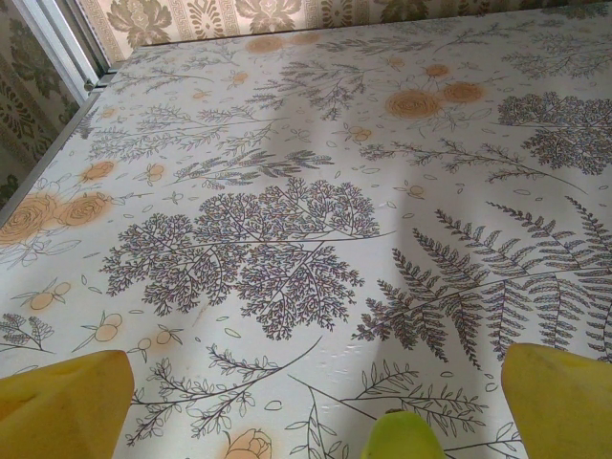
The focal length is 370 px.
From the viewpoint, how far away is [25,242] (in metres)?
0.229

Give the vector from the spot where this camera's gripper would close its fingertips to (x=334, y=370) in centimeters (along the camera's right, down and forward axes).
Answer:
(0.9, 2.5, 6.5)

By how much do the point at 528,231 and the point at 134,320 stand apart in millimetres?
208

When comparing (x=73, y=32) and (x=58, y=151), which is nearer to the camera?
(x=58, y=151)

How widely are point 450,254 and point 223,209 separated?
13.4 centimetres

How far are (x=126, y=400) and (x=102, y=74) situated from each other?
1.452ft

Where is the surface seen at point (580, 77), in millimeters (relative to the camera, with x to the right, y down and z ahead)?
(208, -116, 282)

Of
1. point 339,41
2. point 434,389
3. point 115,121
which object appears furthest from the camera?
point 339,41

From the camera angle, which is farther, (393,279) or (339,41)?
(339,41)

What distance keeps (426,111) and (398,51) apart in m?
0.102

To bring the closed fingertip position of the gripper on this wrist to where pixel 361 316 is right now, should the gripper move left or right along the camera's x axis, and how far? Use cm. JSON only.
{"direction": "right", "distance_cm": 2.3}

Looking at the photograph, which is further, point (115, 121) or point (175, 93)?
point (175, 93)

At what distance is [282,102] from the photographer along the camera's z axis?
303 mm

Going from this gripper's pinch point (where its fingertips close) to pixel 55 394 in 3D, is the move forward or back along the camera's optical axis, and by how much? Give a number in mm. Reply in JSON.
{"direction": "back", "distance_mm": 23}

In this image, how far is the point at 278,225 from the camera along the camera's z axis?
0.216 meters

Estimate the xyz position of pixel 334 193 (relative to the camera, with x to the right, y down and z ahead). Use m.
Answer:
(0.015, -0.022, 0.228)

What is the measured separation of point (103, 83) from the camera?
0.403m

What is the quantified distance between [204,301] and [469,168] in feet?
0.574

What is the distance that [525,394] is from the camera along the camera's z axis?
0.280ft

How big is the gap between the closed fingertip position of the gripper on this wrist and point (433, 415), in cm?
7.7

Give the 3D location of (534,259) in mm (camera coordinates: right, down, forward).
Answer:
(112, 15, 183)

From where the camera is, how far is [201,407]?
6.06 inches

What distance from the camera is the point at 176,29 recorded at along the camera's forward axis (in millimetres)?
411

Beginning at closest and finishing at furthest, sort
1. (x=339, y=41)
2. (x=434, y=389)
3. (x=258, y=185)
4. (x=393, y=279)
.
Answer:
(x=434, y=389) → (x=393, y=279) → (x=258, y=185) → (x=339, y=41)

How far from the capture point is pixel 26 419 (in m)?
0.063

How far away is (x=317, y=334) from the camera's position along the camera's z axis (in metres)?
0.170
